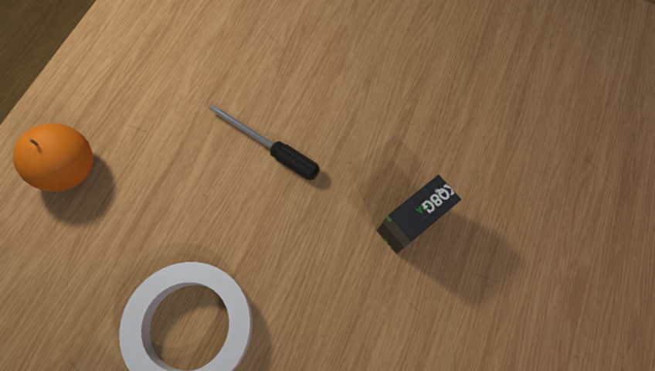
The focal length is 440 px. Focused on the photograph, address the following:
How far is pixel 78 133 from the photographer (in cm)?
42.4

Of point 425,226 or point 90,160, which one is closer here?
point 425,226

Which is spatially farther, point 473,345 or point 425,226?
point 473,345

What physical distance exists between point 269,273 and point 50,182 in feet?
0.72

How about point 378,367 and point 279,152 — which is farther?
point 279,152

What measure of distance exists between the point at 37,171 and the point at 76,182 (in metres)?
0.03

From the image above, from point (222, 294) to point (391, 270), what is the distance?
16.5 cm

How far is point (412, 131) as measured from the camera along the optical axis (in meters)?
0.49

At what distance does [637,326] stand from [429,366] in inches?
8.50

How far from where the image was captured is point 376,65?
517 millimetres

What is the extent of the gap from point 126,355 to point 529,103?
0.49 m

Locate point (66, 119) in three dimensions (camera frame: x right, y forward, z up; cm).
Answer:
(-27.8, 47.0, 7.0)

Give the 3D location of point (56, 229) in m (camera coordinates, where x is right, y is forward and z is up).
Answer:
(-0.265, 0.432, -0.044)

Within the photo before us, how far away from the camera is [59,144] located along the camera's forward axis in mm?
401

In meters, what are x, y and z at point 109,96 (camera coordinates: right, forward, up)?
(-0.239, 0.482, 0.098)

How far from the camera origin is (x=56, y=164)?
1.307ft

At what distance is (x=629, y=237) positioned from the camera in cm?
46.8

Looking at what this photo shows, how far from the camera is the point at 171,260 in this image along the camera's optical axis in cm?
43.0

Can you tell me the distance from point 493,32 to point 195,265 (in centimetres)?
44.0

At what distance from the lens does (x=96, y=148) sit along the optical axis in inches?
18.18

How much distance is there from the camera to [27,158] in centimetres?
39.3
